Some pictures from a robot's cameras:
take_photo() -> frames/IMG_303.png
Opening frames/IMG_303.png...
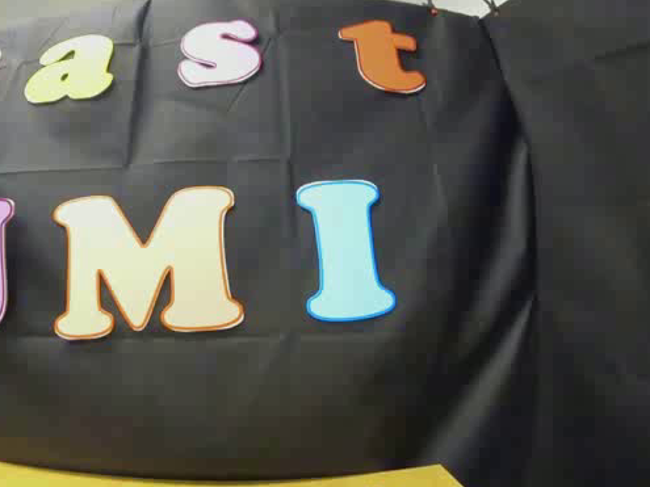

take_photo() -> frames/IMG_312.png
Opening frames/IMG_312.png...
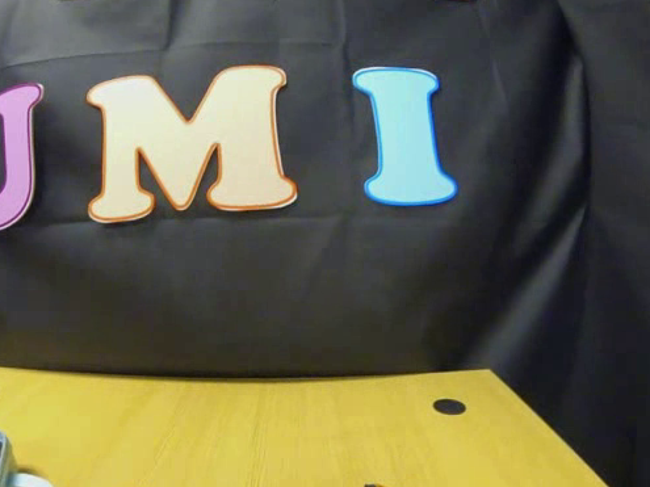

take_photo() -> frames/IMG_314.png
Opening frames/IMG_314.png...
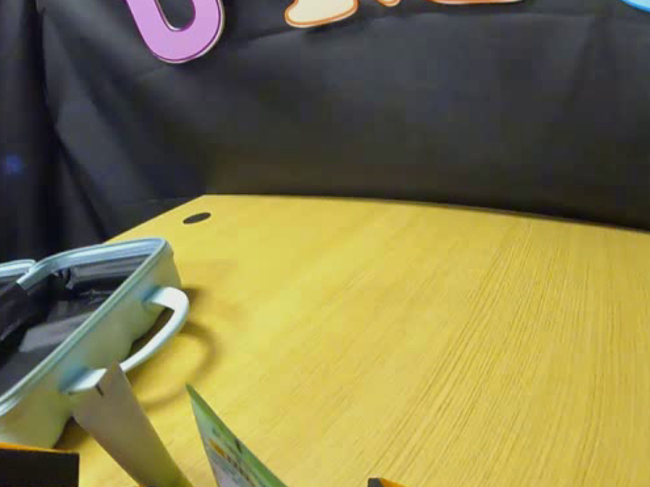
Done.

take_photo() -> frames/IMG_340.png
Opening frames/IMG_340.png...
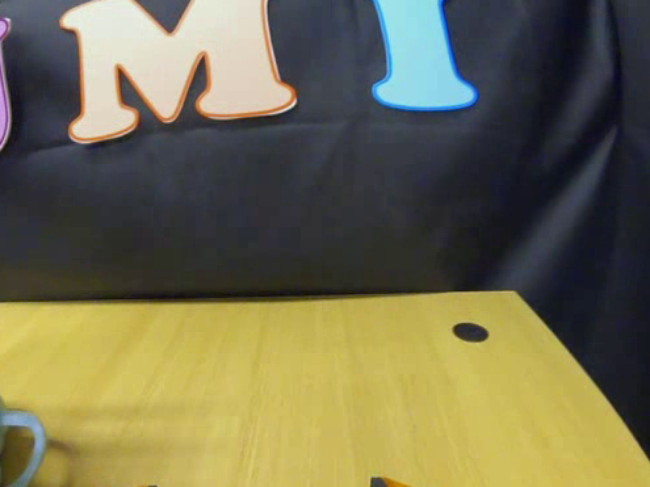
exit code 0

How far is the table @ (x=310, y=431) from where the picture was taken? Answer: 42.8 centimeters
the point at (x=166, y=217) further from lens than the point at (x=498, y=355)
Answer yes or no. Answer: yes
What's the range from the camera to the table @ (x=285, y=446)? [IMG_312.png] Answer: 52.1 centimeters
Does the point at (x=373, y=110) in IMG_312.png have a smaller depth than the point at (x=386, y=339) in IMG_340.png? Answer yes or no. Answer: no
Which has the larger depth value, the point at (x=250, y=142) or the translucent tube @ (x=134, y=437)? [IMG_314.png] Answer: the point at (x=250, y=142)
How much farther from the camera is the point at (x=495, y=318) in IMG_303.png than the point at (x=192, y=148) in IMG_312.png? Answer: 12.0 centimeters
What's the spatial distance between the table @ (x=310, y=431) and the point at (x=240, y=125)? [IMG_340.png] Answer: 51.0 centimeters
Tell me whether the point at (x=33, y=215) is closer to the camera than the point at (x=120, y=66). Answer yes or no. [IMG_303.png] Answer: yes
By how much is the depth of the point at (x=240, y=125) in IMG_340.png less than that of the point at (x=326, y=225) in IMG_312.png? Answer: 10.9 centimeters
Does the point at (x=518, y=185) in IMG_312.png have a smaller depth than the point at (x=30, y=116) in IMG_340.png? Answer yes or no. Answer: no
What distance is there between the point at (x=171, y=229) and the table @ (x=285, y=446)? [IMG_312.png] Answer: 45.4 centimeters
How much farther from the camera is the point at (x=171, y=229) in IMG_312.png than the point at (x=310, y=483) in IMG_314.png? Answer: 48.1 centimeters
